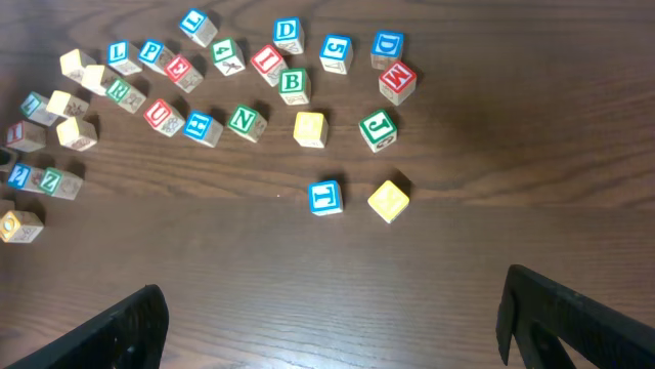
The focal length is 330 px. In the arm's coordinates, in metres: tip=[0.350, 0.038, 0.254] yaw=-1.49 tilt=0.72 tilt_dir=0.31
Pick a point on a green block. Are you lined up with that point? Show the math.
Green block: at (379, 127)
Going straight down, the gripper lands at: (373, 283)
Gap right in the image ~ 0.013 m
Gap up in the image ~ 0.155 m
Image right, in the arm's axes = (cos(yaw), sin(yaw)) = (cos(-1.49), sin(-1.49)) = (0.081, -0.997)
Image up, in the arm's axes = (-sin(yaw), cos(yaw)) = (0.997, 0.081)
Move = gap right * image right + gap up * image up = 0.013 * (0.081, -0.997) + 0.155 * (0.997, 0.081) = (0.156, 0.000) m
New position = tip + move = (0.350, 0.038) + (0.156, 0.000) = (0.506, 0.038) m
Distance to move = sqrt(0.156**2 + 0.000**2) = 0.156 m
Lined up (within 0.02 m)? 0.156 >= 0.02, so no
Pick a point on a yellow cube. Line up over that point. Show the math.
Yellow cube: at (387, 201)
Going straight down, the gripper lands at: (373, 283)
Gap right in the image ~ 0.018 m
Gap up in the image ~ 0.079 m
Image right, in the arm's axes = (cos(yaw), sin(yaw)) = (cos(-1.49), sin(-1.49)) = (0.081, -0.997)
Image up, in the arm's axes = (-sin(yaw), cos(yaw)) = (0.997, 0.081)
Move = gap right * image right + gap up * image up = 0.018 * (0.081, -0.997) + 0.079 * (0.997, 0.081) = (0.080, -0.012) m
New position = tip + move = (0.350, 0.038) + (0.080, -0.012) = (0.430, 0.026) m
Distance to move = sqrt(0.080**2 + (-0.012)**2) = 0.081 m
Lined up before moving (within 0.02 m)? 0.081 >= 0.02, so no
